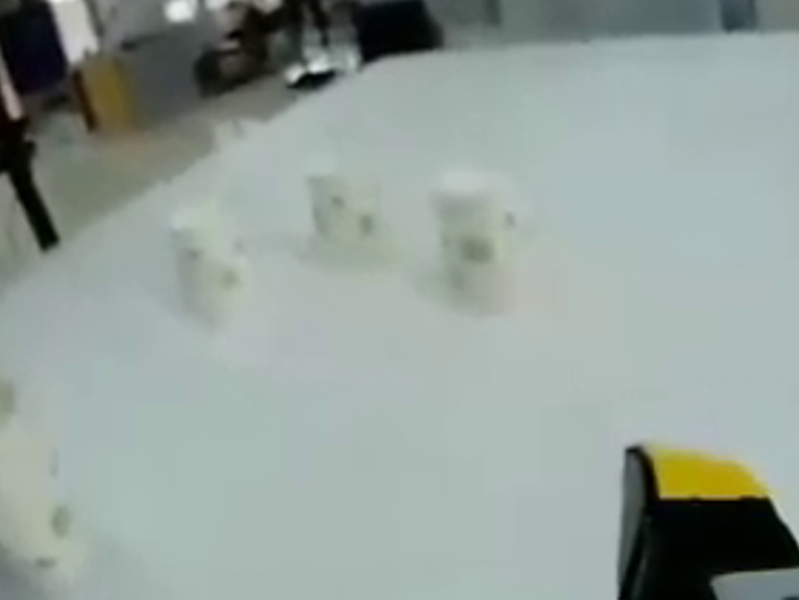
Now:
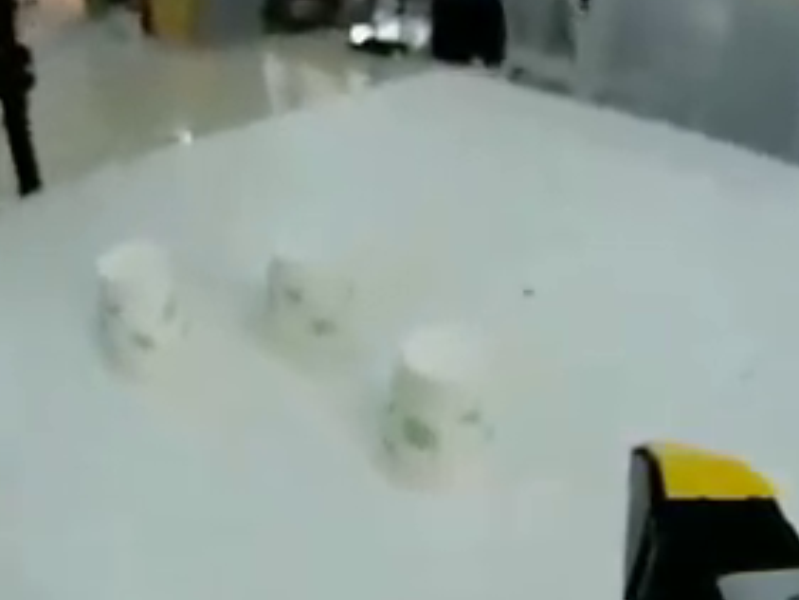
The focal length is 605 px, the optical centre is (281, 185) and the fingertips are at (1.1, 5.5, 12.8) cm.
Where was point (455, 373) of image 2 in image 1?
[491, 187]
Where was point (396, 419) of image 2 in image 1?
[454, 247]
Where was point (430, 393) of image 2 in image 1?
[476, 208]
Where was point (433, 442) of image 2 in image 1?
[490, 254]
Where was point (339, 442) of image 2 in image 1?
[408, 300]
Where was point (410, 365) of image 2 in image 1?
[453, 192]
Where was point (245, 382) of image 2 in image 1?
[318, 292]
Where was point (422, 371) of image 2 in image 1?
[464, 192]
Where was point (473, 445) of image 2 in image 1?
[522, 246]
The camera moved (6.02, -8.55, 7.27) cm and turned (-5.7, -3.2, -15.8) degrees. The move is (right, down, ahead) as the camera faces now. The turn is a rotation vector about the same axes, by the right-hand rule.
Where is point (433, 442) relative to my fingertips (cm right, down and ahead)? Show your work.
In image 1: (490, 254)
Lens distortion: too large to triangulate
Estimated depth ≈ 27.7 cm
Right of the camera ≈ 7.6 cm
Down from the camera ≈ 12.9 cm
From the fingertips = (right, down, depth) - fingertips = (7.6, 12.9, 27.7) - (1.1, 5.5, 12.8) = (6.5, 7.4, 14.9) cm
Between the fingers? no
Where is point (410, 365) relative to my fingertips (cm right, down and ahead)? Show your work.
In image 1: (453, 192)
Lens distortion: small
With the camera's turn undone = (453, 192) rotated by (5.7, 3.2, 15.8) degrees = (489, 184)
Disparity in y = 184 - 365 = -181 px
Pixels from centre = 184 - 185 = -1 px
Depth = (focal length · move down - pixels from centre · move ahead) / disparity = (605 · (-8.55) - (-1) · 7.27) / (-181) = (-5172.75 - (-7.27)) / (-181) = -5165.48 / (-181) = 28.5 cm
Right of the camera ≈ 6.4 cm
Down from the camera ≈ 8.9 cm
From the fingertips = (right, down, depth) - fingertips = (6.4, 8.9, 28.5) - (1.1, 5.5, 12.8) = (5.3, 3.4, 15.7) cm
Between the fingers? no
